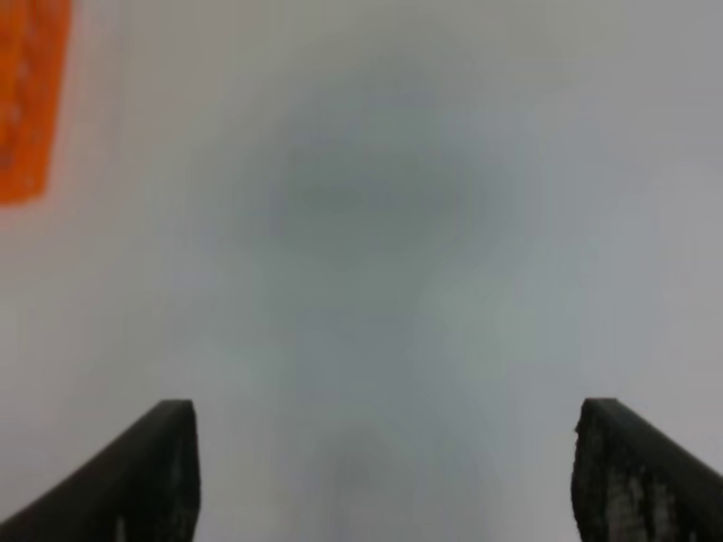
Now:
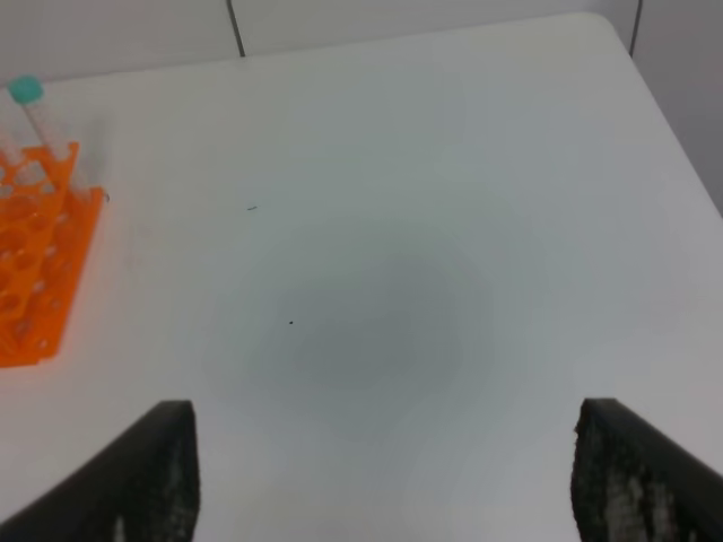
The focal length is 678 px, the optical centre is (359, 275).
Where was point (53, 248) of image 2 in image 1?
[25, 66]
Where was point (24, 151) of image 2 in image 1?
out of view
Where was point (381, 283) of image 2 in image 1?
[394, 110]
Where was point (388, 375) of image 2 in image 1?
[402, 215]
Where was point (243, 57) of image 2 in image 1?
out of view
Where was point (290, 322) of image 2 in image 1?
[295, 155]
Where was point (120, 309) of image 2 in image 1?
[107, 139]
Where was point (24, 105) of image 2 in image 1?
out of view
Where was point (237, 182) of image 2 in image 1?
out of view
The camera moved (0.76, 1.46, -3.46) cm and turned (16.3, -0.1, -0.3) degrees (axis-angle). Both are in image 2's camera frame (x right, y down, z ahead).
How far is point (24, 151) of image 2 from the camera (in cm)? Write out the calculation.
In image 1: out of view, so can't triangulate
Depth ≈ 50.5 cm
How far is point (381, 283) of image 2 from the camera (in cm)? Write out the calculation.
In image 1: (394, 110)
Lens distortion: small
With the camera's turn undone = (394, 110) rotated by (-16.3, 0.1, 0.3) degrees = (395, 306)
Shift in y = 306 - 283 = 23 px
Pixels from centre = 306 - 275 = 31 px
Depth = (focal length · move down - pixels from centre · move ahead) / shift = (678 · 1.46 - 31 · (-3.46)) / 23 = (989.88 - (-107.26)) / 23 = 1097.14 / 23 = 47.7 cm
